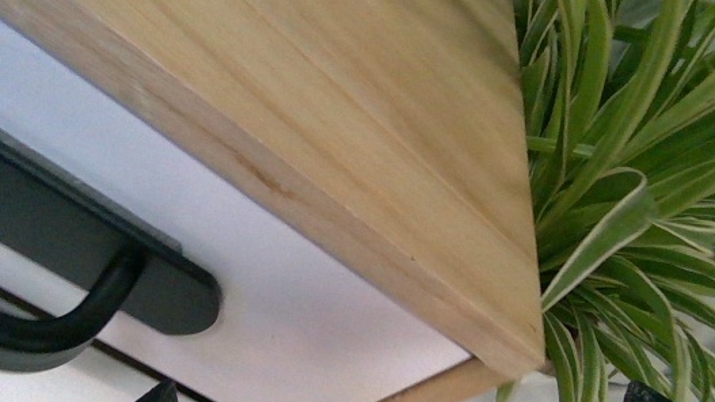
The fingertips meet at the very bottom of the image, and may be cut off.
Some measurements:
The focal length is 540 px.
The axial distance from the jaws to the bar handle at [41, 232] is 2.6 centimeters.
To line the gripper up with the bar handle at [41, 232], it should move 7.2 centimeters to the left and 2.1 centimeters up.
